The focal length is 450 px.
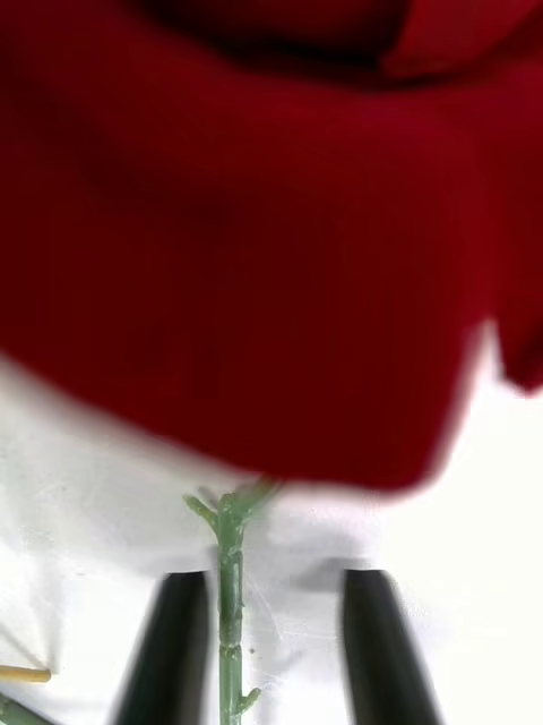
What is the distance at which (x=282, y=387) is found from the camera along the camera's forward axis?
0.08 meters

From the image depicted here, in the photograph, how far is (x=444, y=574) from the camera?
0.343ft

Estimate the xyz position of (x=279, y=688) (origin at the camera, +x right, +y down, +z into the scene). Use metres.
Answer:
(0.004, 0.097, 0.131)

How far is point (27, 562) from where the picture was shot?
116 mm

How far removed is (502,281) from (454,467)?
0.130 ft

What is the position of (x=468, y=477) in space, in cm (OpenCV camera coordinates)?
(4.2, 2.3, 9.1)

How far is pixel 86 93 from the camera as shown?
0.07 meters

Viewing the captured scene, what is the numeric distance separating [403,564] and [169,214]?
92 mm

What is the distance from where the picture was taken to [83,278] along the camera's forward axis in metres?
0.08

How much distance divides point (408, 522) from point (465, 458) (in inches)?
0.80

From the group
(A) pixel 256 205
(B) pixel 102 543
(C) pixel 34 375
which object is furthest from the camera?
(B) pixel 102 543

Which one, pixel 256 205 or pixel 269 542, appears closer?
pixel 256 205

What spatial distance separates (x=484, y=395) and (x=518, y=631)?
71 millimetres

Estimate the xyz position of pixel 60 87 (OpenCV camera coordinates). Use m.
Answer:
(-0.031, -0.042, 0.067)

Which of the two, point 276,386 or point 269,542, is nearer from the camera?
point 276,386

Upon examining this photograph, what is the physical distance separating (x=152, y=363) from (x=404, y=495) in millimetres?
60

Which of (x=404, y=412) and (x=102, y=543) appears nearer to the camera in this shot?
(x=404, y=412)

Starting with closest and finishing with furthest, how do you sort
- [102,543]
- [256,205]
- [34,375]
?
[256,205] < [34,375] < [102,543]

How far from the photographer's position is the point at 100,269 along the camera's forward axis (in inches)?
3.12

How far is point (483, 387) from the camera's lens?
0.270ft

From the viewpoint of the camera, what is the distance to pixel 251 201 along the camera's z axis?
69 mm

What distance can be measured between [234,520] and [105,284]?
0.06 metres

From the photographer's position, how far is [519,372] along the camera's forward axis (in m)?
0.08
